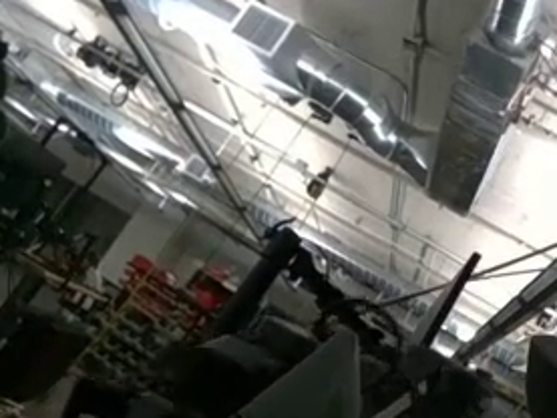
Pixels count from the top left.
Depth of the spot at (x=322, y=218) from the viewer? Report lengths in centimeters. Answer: Around 520.0 centimeters
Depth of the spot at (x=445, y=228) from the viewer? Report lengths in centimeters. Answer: Around 456.4 centimeters
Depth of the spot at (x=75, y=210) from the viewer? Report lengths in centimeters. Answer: Around 503.1 centimeters
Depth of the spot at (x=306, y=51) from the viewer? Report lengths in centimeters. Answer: Around 345.3 centimeters
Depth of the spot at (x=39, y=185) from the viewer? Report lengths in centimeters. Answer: Around 438.3 centimeters
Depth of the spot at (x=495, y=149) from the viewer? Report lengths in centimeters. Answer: Around 299.4 centimeters
